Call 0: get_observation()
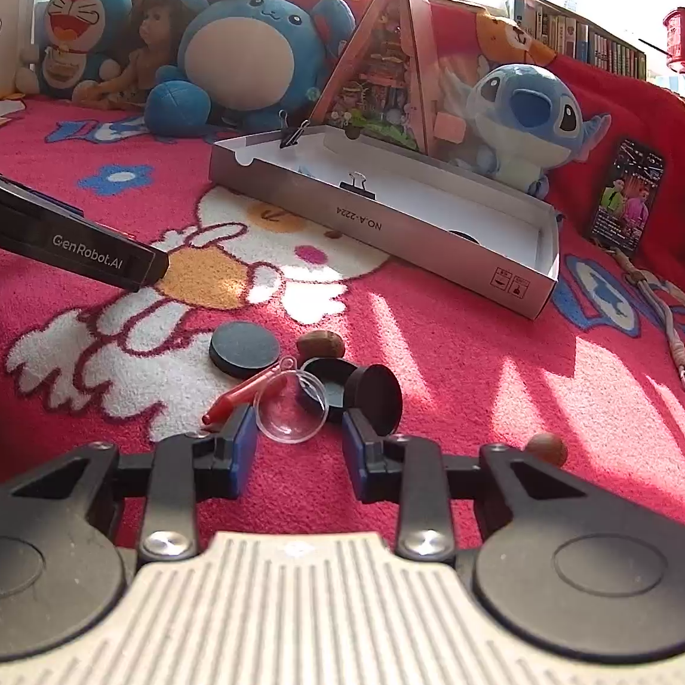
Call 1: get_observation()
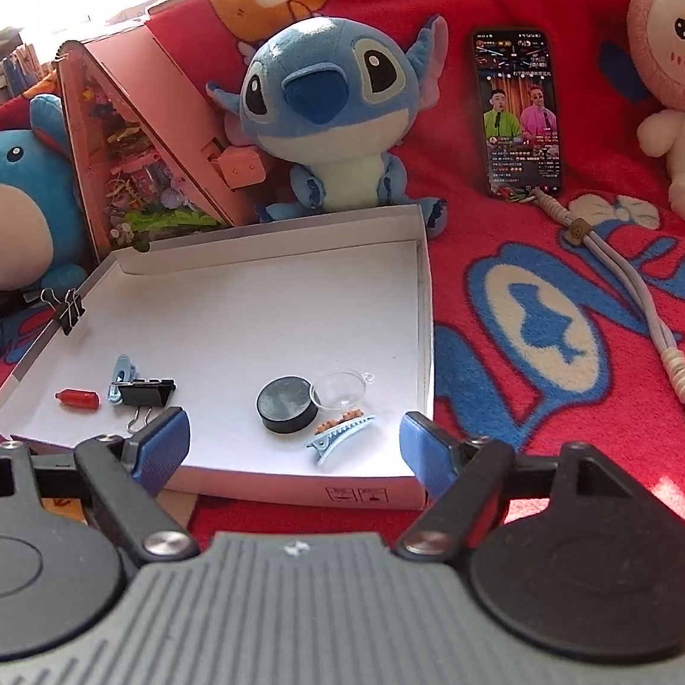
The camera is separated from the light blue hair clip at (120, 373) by 291 millimeters.
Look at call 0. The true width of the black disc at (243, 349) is 33 millimeters.
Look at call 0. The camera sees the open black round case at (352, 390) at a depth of 175 millimeters.
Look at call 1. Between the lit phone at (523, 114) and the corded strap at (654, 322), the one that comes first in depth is the corded strap.
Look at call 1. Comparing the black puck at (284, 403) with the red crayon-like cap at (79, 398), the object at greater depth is the red crayon-like cap.
